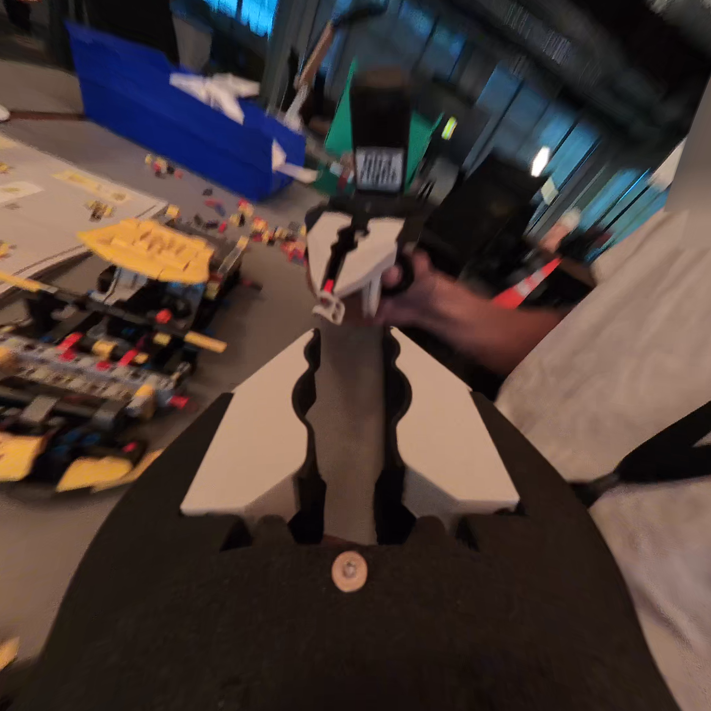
Compute the depth difference, the surface at (307,195) minus the surface at (511,483). (in inches) ~24.1 inches
Report the depth value at the surface at (701,588). (in inches) ~5.9 inches
Need depth of the surface at (365,241) from the camera. (in inches) ~7.7 inches
Does the camera see the surface at (274,206) at a greater distance than the surface at (401,76)? Answer yes or no. yes
Estimate the real-world distance between the surface at (511,483) and the surface at (274,206). (in inches) ~22.8 inches
what is distance of the surface at (48,46) to the camera
(in inches) ~21.9 inches
Not the pixel distance, the real one: how far is the surface at (701,588) from the surface at (48,46) (inches)? ~41.9 inches
